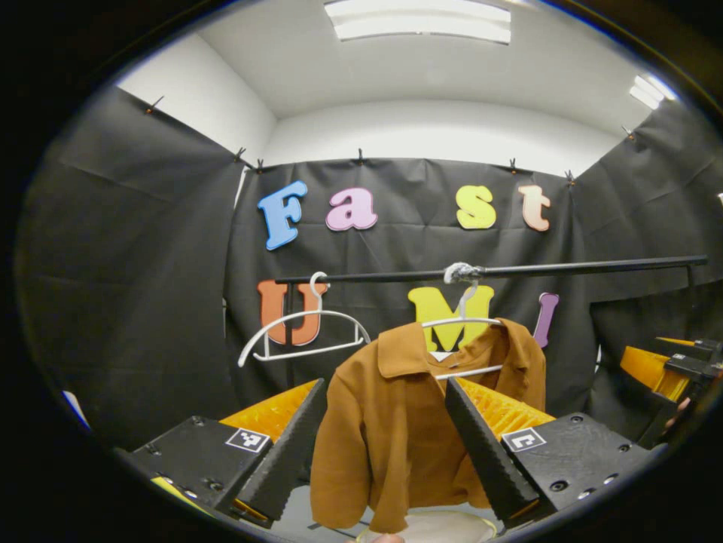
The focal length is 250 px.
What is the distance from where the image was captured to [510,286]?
75.0cm

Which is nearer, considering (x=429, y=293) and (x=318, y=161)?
(x=429, y=293)

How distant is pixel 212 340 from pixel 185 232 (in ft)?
1.588

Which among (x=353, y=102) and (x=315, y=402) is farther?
(x=353, y=102)

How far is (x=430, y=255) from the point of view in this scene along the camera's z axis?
0.849 metres

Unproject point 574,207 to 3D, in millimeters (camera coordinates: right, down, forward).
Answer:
(902, -324, 698)

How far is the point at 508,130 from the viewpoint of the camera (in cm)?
136.8

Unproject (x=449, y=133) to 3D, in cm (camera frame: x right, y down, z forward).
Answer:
(65.1, -124.9, 151.4)

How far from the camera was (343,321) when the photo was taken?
2.779 ft

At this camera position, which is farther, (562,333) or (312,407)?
(562,333)

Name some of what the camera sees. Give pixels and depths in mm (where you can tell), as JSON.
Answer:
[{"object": "empty white hanger", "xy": [300, 328]}, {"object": "black rail", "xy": [549, 267], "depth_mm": 228}, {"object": "brown collared shirt", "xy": [391, 430], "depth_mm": 233}, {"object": "laundry hamper", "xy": [436, 522]}]

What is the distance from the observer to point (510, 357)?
275 mm

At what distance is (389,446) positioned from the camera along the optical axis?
221mm

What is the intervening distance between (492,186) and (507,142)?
104.2 cm

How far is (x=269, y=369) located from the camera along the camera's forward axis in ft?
2.785

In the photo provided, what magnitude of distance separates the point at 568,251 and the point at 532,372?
77.9 centimetres

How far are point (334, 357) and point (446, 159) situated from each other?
3.458 feet

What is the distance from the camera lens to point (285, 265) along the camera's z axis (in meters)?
0.942
